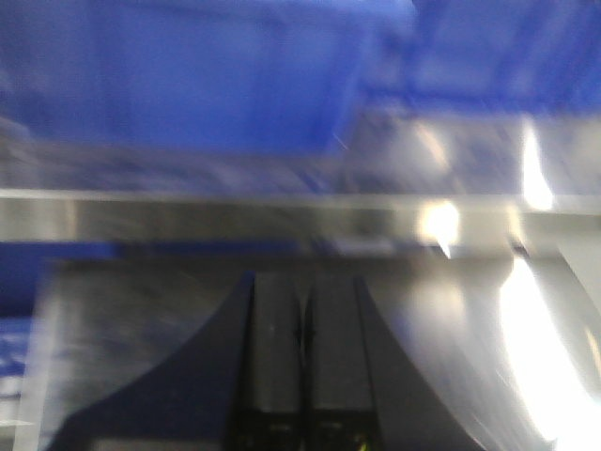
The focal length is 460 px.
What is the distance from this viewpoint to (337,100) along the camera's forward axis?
406 mm

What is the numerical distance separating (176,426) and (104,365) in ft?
1.222

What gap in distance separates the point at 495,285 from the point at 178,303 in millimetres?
358

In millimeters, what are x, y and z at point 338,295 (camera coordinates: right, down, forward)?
(10, 21, 106)

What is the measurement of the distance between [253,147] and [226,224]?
3.24 inches

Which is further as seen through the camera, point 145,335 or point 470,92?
point 470,92

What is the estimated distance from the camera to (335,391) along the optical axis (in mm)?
78

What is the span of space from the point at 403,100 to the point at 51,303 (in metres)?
0.445

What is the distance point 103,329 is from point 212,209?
0.483 ft

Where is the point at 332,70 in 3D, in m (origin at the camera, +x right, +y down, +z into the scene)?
(0.033, -0.111, 0.385)

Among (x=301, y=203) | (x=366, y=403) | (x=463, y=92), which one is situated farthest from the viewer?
(x=463, y=92)

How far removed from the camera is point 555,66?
0.599 m

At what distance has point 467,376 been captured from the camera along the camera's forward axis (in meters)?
0.461

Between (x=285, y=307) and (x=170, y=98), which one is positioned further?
(x=170, y=98)

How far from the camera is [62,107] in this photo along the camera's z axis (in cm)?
36.9

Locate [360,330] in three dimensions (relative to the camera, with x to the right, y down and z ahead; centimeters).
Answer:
(1.4, 2.5, 9.5)

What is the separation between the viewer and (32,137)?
38.2 cm

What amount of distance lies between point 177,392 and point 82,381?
1.185 ft

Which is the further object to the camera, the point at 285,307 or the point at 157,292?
the point at 157,292

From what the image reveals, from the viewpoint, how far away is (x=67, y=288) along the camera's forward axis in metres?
0.423

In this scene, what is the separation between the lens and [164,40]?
0.336 metres

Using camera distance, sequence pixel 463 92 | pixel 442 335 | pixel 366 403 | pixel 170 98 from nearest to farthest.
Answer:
pixel 366 403 < pixel 170 98 < pixel 442 335 < pixel 463 92

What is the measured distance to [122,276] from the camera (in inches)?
17.62
